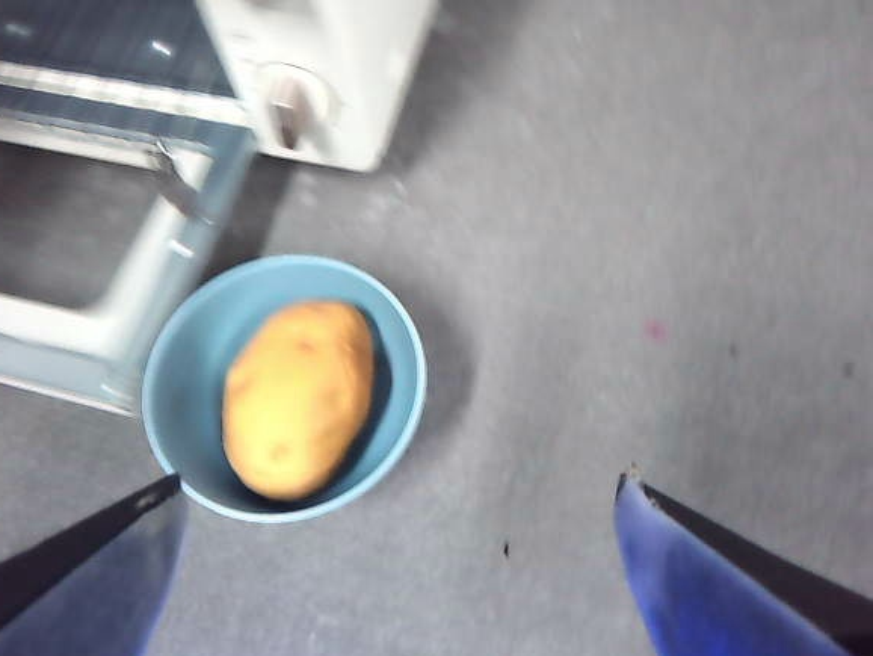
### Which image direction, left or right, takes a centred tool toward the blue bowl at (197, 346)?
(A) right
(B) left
(B)

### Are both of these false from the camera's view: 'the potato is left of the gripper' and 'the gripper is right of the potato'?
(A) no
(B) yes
(A)

